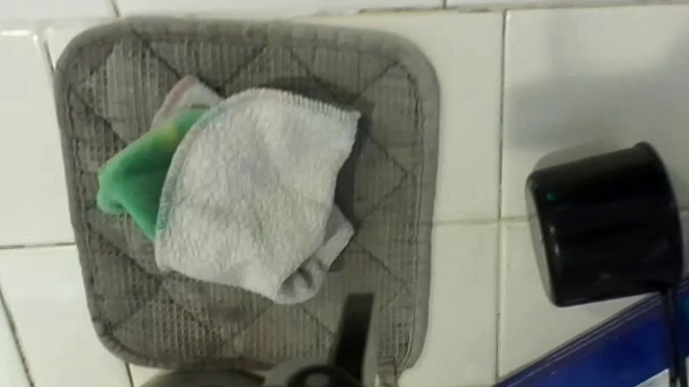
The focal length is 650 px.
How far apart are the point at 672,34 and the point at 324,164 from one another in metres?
0.192

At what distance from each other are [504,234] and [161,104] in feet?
0.646

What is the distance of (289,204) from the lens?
34.4cm

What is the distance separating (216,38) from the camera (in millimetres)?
333

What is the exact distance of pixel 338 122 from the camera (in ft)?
1.101

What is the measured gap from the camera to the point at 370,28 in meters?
0.331

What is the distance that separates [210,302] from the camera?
1.230 ft

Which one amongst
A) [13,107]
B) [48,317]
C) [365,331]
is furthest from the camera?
[48,317]

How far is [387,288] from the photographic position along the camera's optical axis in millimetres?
374

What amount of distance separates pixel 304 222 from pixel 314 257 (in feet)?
0.088

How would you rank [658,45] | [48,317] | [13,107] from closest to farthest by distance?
[658,45] < [13,107] < [48,317]

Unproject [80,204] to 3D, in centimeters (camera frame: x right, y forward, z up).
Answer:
(-13.9, 36.5, -0.7)

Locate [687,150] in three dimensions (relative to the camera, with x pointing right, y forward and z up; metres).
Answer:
(0.190, 0.341, 0.024)

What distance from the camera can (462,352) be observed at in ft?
1.289

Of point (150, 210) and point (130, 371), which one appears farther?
point (130, 371)

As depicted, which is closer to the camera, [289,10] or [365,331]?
[365,331]

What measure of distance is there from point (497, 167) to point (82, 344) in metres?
0.267

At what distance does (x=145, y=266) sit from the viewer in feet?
1.224

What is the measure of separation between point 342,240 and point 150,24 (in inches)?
5.71

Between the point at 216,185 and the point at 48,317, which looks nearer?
the point at 216,185

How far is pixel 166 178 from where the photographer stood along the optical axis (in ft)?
1.087

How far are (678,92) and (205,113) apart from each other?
9.69 inches

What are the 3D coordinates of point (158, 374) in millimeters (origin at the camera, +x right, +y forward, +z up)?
(-112, 404, -111)
